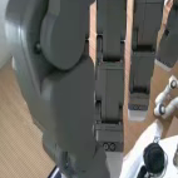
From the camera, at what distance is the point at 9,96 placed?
105.70 inches

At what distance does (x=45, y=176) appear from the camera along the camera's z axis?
247.2 centimetres

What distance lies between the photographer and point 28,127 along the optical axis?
261.3cm

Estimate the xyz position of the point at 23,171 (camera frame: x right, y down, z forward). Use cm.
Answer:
(-92.9, 88.0, 246.2)

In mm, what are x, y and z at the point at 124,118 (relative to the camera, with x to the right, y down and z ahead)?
(544, 338, 2566)

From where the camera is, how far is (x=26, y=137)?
257.9 cm

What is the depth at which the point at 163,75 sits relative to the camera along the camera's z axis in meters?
2.929

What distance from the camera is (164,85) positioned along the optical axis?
9.451 ft

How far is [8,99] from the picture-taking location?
2672 millimetres

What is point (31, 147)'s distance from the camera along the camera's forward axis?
2.552m

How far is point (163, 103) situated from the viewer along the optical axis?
2.479m

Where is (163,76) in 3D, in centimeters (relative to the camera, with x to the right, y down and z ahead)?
(130.5, -15.7, 292.1)
